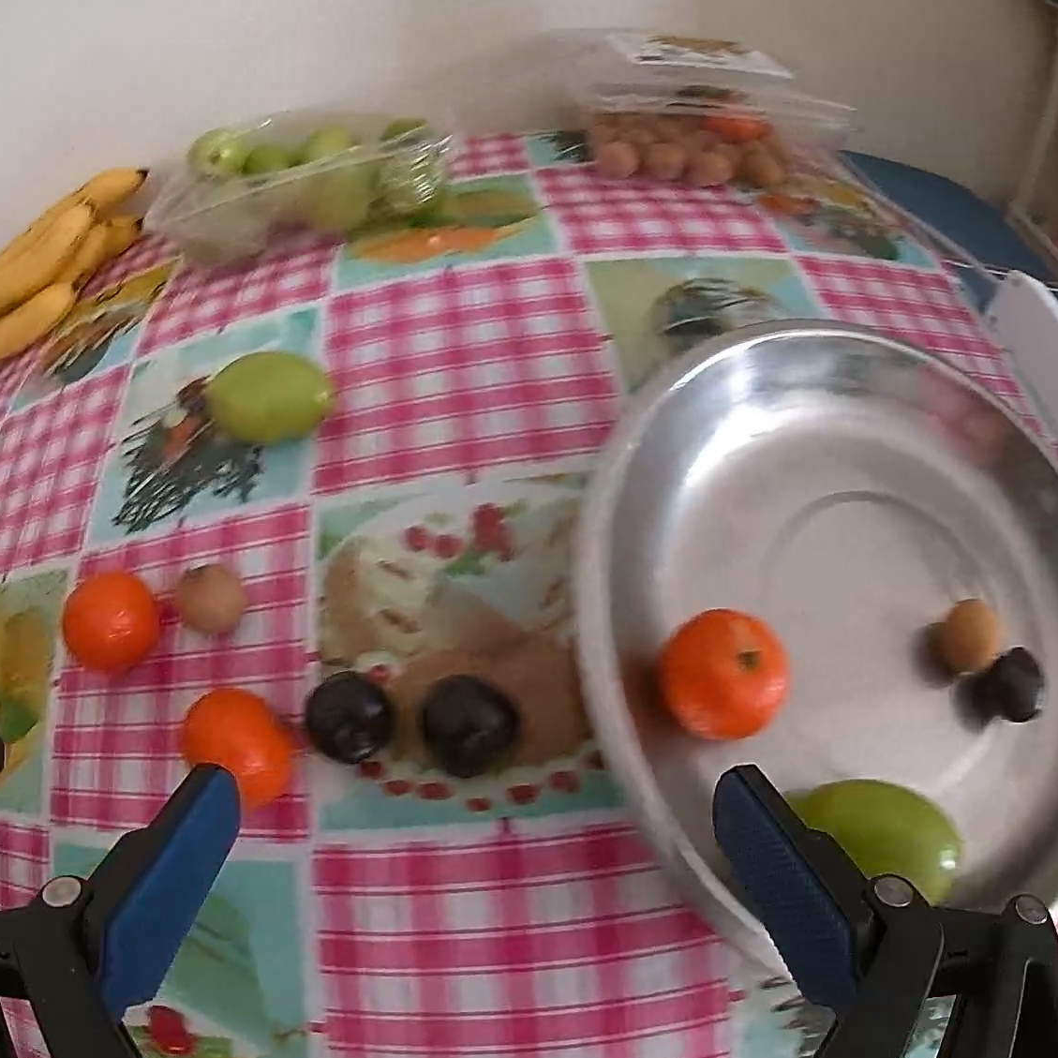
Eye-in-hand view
Prompt: The green fruit at x=264, y=395 — depth? Answer in a sentence.
Response: The estimated depth of the green fruit at x=264, y=395 from the camera is 19.9 centimetres.

Prompt: narrower than 4.6 centimetres, the dark fruit at x=472, y=722? Write 1 for yes and 0 for no.
Response: 1

Prompt: Guess how far the dark fruit at x=472, y=722 is from the lens. Answer in a sentence.
Response: Looking through the camera, the dark fruit at x=472, y=722 is about 15.3 centimetres away.

Prompt: Find the depth of the small brown fruit at x=212, y=594. Answer in a sentence.
Response: The distance from the camera to the small brown fruit at x=212, y=594 is 18.1 centimetres.

